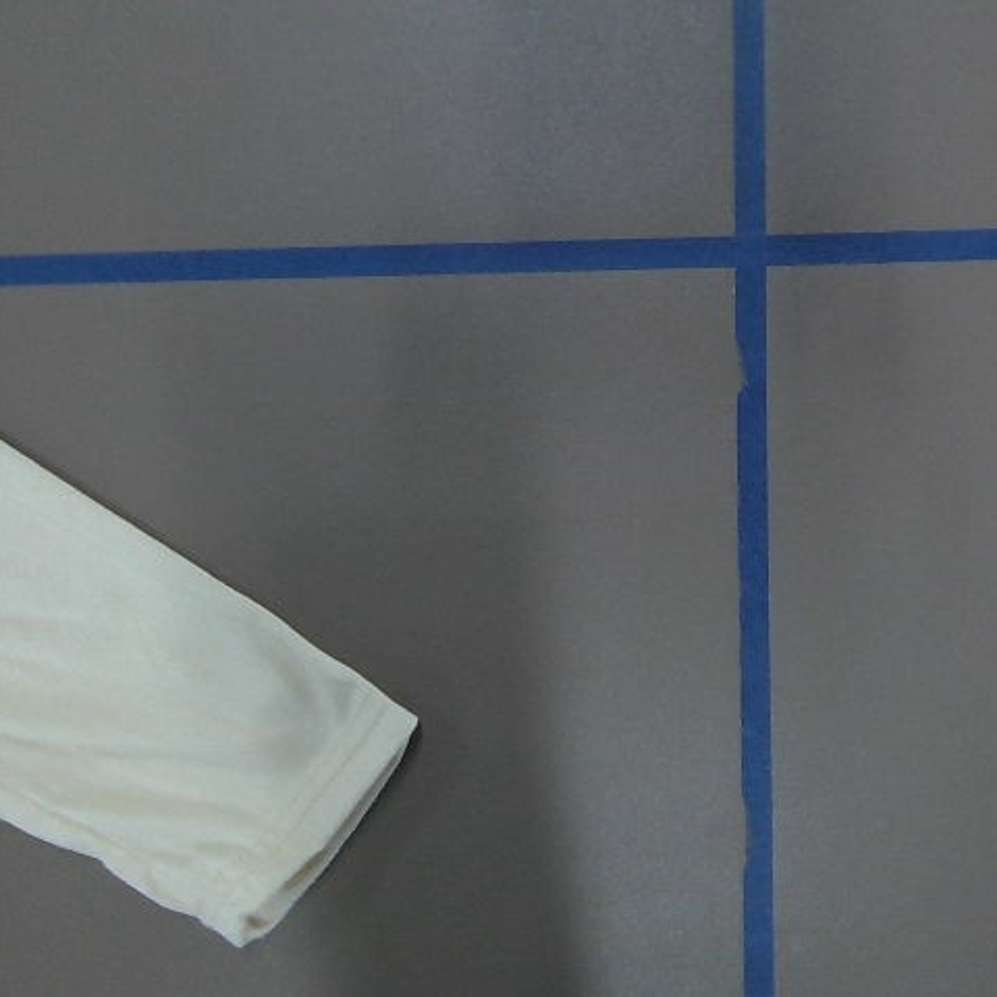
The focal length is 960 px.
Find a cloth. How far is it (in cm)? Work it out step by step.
Pixel: (136, 715)
Opposite edges: (14, 823), (184, 560)
Apparent size = sqrt((184 - 14)**2 + (823 - 560)**2) = 313 px
Real size ~ 10.5 cm
Depth = focal length * real size / apparent size = 960 * 10.5 / 313 = 32.2 cm
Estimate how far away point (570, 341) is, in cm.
31.6
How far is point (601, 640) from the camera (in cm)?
32.0
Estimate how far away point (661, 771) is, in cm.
32.1
